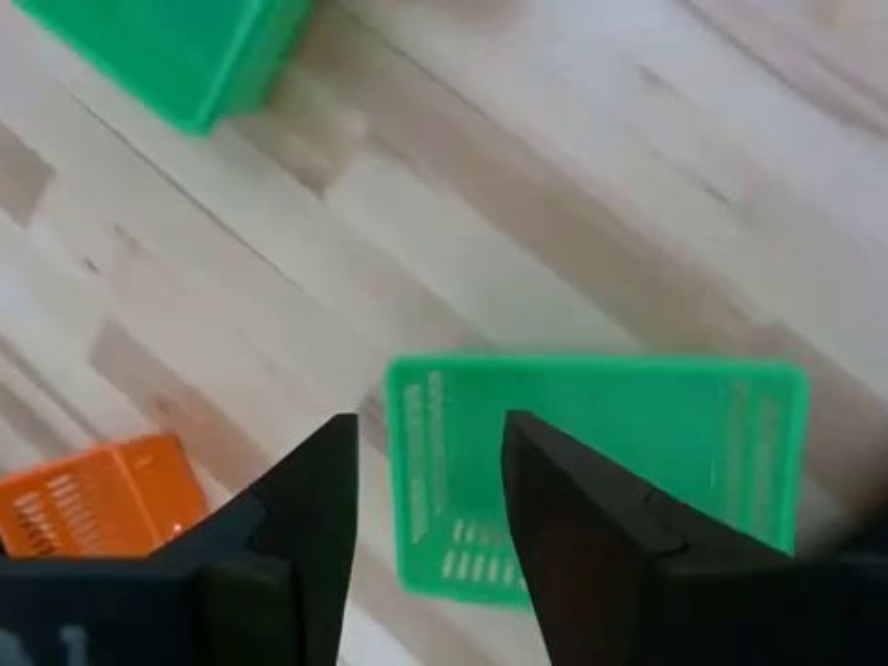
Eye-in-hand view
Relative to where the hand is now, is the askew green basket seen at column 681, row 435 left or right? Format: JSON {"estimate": "right"}
